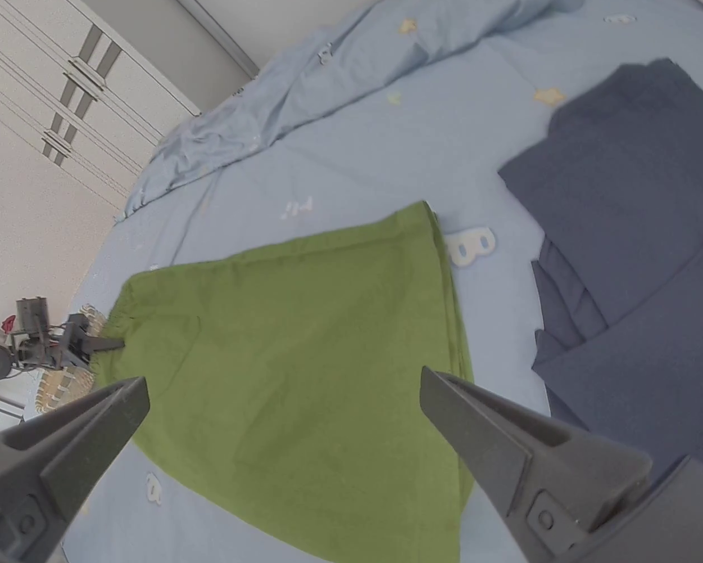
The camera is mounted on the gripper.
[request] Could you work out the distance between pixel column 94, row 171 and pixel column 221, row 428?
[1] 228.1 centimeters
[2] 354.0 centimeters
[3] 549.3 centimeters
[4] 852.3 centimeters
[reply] 1
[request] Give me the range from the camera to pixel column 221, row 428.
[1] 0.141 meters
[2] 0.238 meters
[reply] 2
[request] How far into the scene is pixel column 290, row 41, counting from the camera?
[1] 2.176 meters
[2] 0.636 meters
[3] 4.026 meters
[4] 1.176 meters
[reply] 4
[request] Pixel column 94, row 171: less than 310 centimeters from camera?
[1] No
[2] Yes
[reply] 2
